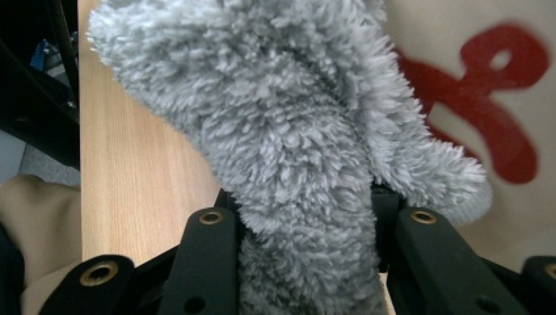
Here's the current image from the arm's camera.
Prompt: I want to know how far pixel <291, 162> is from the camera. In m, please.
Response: 0.068 m

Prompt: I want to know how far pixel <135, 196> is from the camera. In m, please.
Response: 0.213 m

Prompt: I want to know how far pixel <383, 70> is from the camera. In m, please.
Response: 0.071 m

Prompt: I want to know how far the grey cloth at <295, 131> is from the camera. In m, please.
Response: 0.068 m

